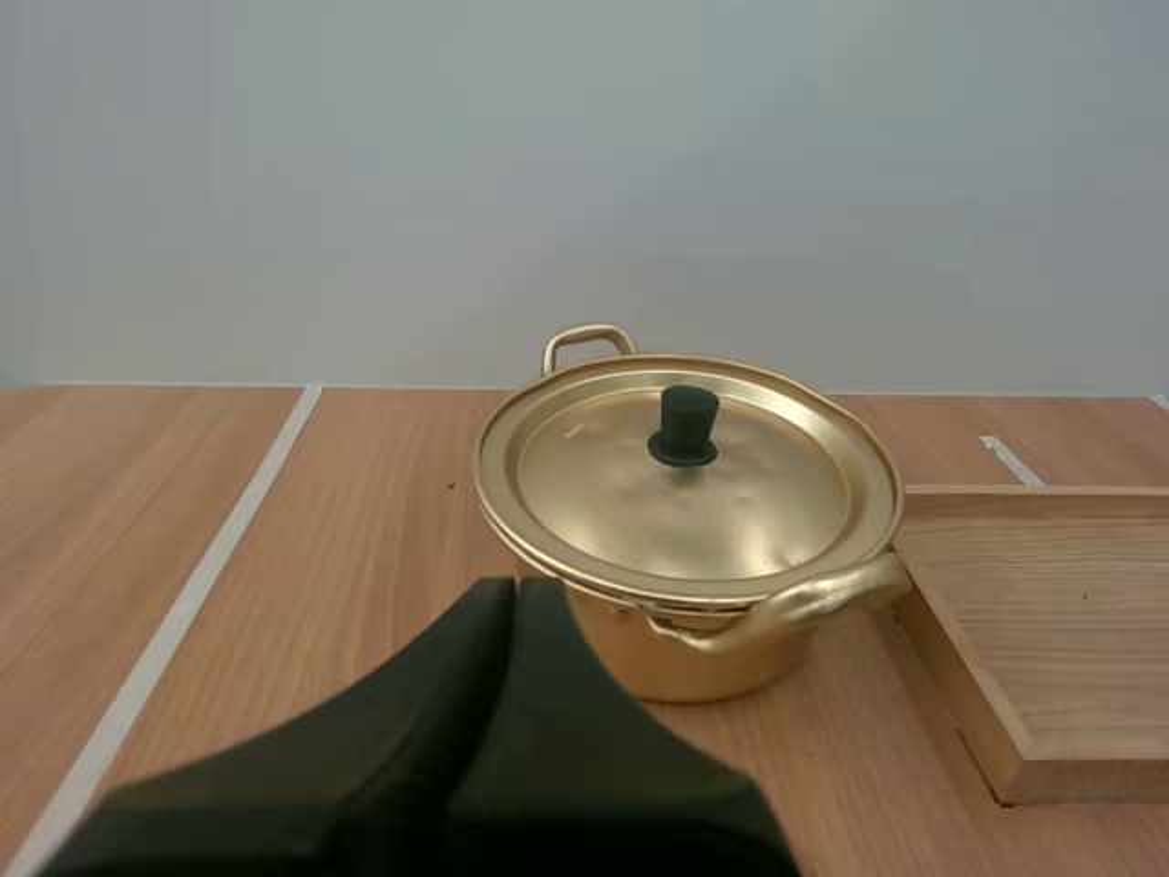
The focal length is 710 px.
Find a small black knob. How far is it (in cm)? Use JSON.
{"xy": [684, 443], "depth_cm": 27.7}
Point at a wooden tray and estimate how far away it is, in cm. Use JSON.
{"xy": [1036, 611], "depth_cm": 31.5}
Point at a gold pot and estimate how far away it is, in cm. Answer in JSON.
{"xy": [713, 510], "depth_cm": 26.0}
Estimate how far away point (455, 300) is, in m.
0.46
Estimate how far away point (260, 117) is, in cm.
39.6
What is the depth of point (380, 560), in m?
0.34
